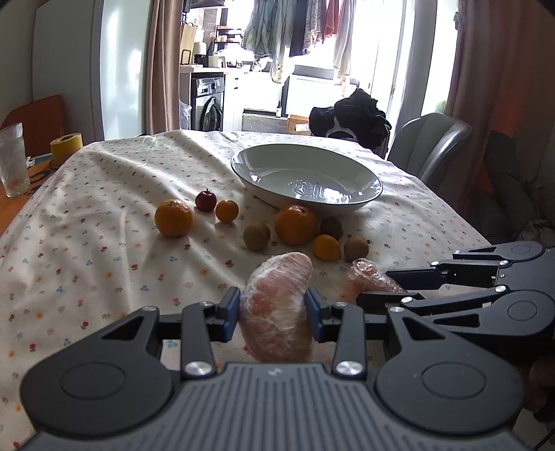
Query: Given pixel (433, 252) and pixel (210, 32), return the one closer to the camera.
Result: pixel (433, 252)
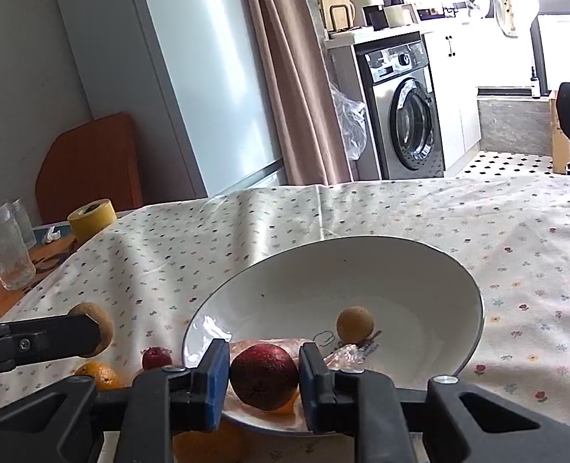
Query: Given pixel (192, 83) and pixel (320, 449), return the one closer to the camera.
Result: pixel (320, 449)
